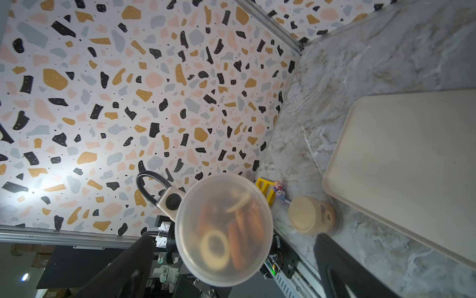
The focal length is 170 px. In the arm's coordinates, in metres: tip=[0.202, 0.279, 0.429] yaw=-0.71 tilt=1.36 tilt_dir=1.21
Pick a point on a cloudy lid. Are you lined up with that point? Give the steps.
Cloudy lid: at (223, 229)
Going straight down, the gripper lands at: (458, 280)
Gap right in the picture ≈ -0.043 m
Gap up in the picture ≈ 0.020 m
Picture right, in the arm's axes = (cos(yaw), sin(yaw)) = (cos(-0.71), sin(-0.71)) = (0.758, -0.652)
Picture up, in the arm's axes = (-sin(yaw), cos(yaw)) = (0.652, 0.758)
Move = gap right × picture right + gap up × picture up = -0.043 × (0.758, -0.652) + 0.020 × (0.652, 0.758) = (-0.020, 0.043) m
Goal = tip + move = (0.202, 0.279) + (-0.020, 0.043) = (0.182, 0.322) m
Distance to move = √((-0.020)² + 0.043²) = 0.047 m
Lined up (within 0.02 m)? 0.047 ≥ 0.02, so no
